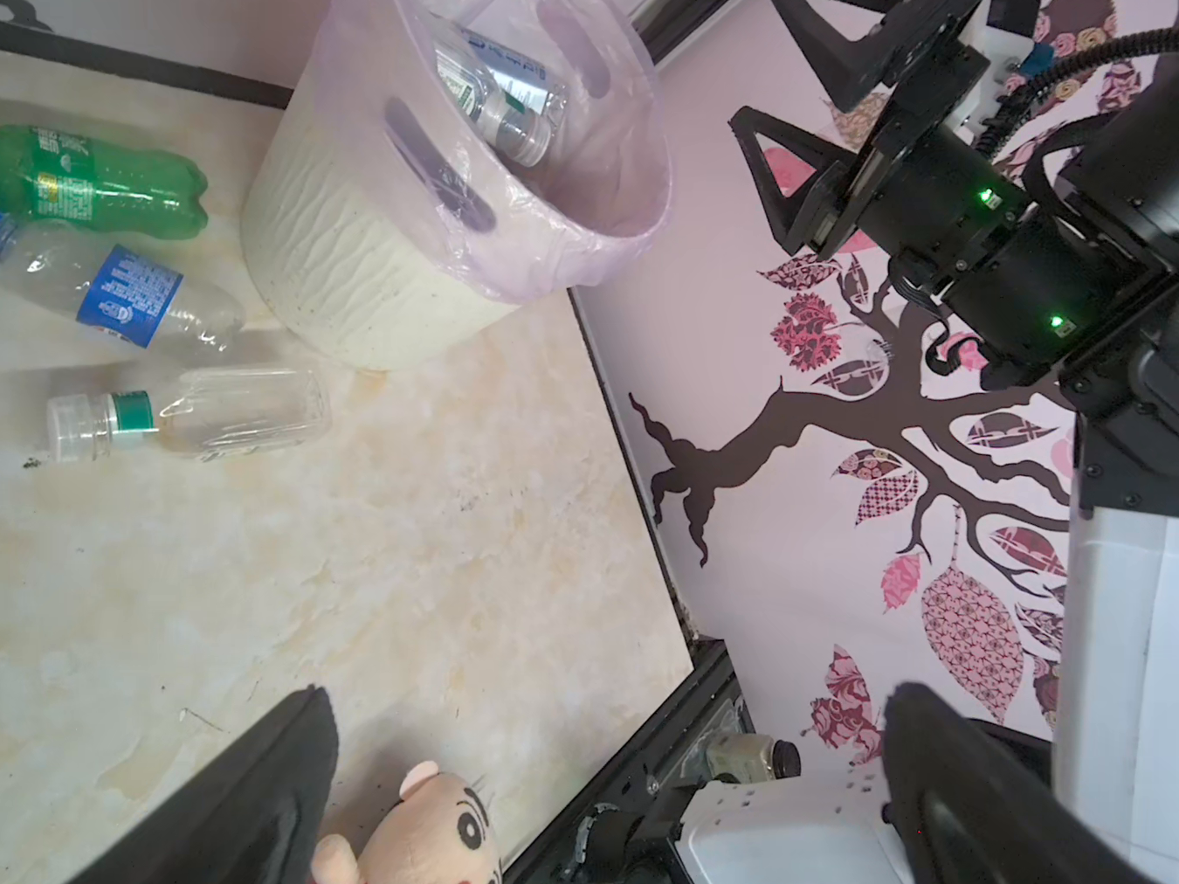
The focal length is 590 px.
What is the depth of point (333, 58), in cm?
35.1
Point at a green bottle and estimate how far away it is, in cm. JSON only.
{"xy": [38, 171], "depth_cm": 37.7}
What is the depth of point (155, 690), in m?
0.38
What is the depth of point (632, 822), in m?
0.55
